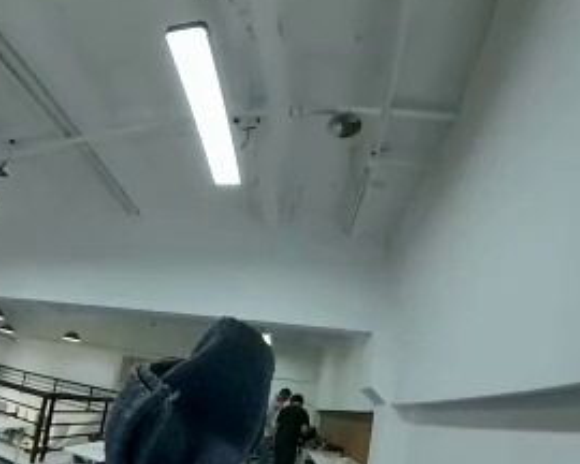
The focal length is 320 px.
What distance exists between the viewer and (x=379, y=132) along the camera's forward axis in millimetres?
2384

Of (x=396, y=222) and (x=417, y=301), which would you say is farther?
(x=396, y=222)

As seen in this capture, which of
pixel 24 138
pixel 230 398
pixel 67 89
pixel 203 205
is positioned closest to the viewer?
pixel 230 398

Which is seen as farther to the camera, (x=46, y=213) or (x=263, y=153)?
(x=46, y=213)

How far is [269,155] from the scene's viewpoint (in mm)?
2837

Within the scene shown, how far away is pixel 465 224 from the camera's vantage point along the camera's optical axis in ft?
6.83

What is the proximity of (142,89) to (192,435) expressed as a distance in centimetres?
268.5

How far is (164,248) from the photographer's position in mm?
3651

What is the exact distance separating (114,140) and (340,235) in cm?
251.8

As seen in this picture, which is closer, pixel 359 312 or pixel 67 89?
pixel 67 89

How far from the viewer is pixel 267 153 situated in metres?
2.81

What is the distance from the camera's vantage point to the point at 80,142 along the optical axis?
2.61m

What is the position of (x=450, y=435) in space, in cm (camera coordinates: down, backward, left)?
(121.4, -190.7, -114.2)

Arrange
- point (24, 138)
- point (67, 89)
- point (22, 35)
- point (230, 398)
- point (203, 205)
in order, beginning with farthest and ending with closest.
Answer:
1. point (203, 205)
2. point (24, 138)
3. point (67, 89)
4. point (22, 35)
5. point (230, 398)

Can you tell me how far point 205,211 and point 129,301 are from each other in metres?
1.39

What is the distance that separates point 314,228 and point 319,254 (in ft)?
1.04

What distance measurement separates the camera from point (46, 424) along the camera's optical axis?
2.58 meters

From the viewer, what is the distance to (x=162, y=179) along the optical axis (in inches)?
129.32

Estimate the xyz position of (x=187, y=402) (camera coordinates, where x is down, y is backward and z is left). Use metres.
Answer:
(0.049, -0.081, 0.027)

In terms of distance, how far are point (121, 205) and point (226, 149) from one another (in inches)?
80.61

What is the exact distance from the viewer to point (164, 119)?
8.351 feet

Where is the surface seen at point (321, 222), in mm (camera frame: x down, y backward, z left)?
(-111, -3871, -349)

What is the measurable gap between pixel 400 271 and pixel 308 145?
4.743ft
